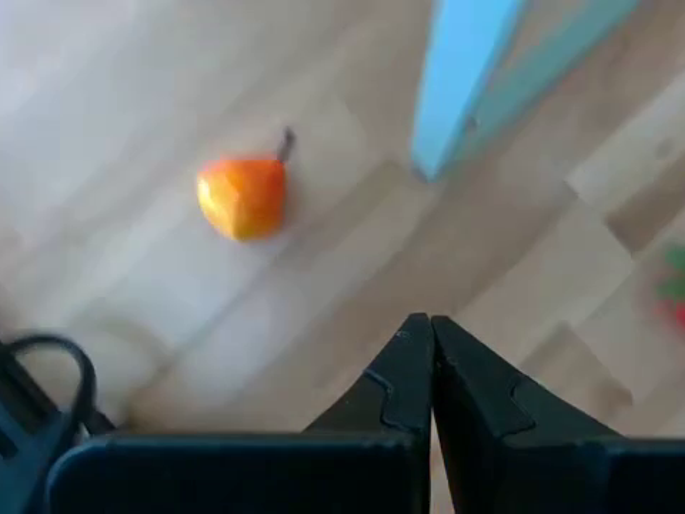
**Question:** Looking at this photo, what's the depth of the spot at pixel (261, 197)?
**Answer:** 17.8 cm.

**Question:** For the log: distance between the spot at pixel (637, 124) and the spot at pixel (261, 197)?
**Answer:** 15.8 cm.

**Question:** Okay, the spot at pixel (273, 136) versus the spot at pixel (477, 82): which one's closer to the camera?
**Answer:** The spot at pixel (477, 82).

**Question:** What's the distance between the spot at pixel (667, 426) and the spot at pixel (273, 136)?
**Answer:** 20.5 cm.

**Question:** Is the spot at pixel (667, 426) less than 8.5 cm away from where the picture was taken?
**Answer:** No.

